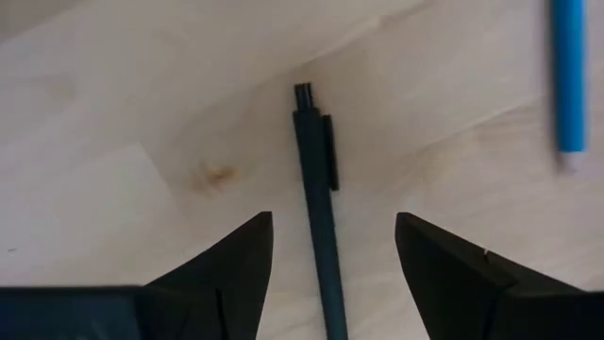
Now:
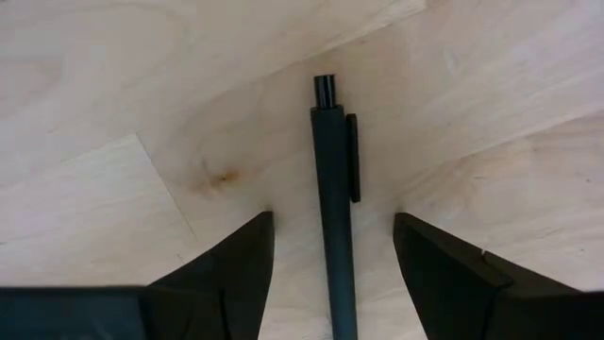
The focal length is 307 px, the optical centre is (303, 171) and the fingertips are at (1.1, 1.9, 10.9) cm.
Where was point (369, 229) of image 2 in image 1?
[349, 214]
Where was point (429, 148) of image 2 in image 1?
[394, 139]
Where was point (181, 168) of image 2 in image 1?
[181, 170]
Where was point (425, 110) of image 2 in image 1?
[388, 108]
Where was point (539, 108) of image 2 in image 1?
[480, 103]
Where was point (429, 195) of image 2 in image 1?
[397, 181]
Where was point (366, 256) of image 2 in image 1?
[348, 239]
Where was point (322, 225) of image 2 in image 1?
[308, 214]
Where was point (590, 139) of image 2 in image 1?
[521, 127]
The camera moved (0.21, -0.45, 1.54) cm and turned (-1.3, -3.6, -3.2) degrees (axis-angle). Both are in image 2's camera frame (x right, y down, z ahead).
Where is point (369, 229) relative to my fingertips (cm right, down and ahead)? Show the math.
Match in image 1: (349, 214)
Lens distortion: small
With the camera's turn undone = (349, 214) rotated by (1.3, 3.6, 3.2) degrees = (366, 210)
Parallax in y = 210 - 229 = -19 px
Pixels from centre = 210 - 171 = 39 px
Depth = (focal length · move down - pixels from centre · move ahead) / parallax = (307 · (-0.45) - 39 · 1.54) / (-19) = (-138.15 - 60.06) / (-19) = -198.21 / (-19) = 10.4 cm
Right of the camera = (x - centre x) · depth / focal length = (369 - 303) · 10.4 / 307 = 2.2 cm
Down from the camera = (y - centre y) · depth / focal length = (229 - 171) · 10.4 / 307 = 2.0 cm
Offset = (right, down, depth) - fingertips = (2.2, 2.0, 10.4) - (1.1, 1.9, 10.9) = (1.1, 0.1, -0.5) cm
Between the fingers? yes
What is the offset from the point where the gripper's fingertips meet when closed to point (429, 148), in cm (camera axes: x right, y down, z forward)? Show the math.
Match in image 1: (394, 139)
Lens distortion: small
With the camera's turn undone = (394, 139) rotated by (1.3, 3.6, 3.2) degrees = (418, 137)
Parallax in x = 418 - 429 = -11 px
Pixels from centre = 418 - 303 = 115 px
Depth = (focal length · move right - pixels from centre · move ahead) / parallax = (307 · 0.21 - 115 · 1.54) / (-11) = (64.47 - 177.1) / (-11) = -112.63 / (-11) = 10.2 cm
Right of the camera = (x - centre x) · depth / focal length = (429 - 303) · 10.2 / 307 = 4.2 cm
Down from the camera = (y - centre y) · depth / focal length = (148 - 171) · 10.2 / 307 = -0.8 cm
Offset = (right, down, depth) - fingertips = (4.2, -0.8, 10.2) - (1.1, 1.9, 10.9) = (3.1, -2.7, -0.7) cm
Between the fingers? no
